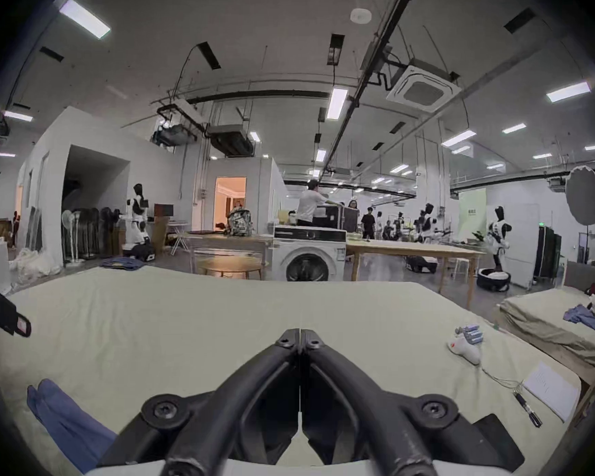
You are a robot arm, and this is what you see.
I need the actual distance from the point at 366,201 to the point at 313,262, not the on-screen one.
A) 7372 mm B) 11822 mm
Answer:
A
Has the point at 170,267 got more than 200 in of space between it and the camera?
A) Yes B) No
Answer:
B
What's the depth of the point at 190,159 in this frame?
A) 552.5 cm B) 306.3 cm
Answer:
A
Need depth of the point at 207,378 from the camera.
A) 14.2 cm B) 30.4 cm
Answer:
B
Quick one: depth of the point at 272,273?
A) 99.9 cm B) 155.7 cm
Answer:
B
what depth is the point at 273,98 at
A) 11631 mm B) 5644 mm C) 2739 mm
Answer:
B
